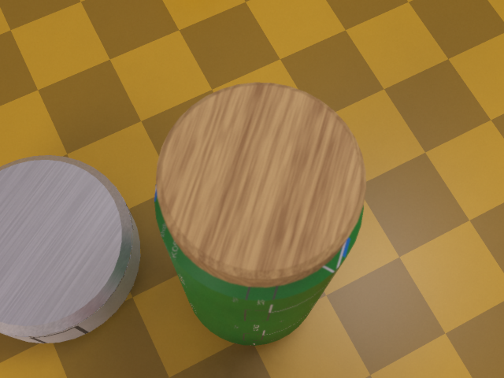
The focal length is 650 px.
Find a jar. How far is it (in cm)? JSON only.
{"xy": [258, 206], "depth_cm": 17.9}
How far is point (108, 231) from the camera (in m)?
0.293
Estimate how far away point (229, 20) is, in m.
0.372
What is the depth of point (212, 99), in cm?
19.0
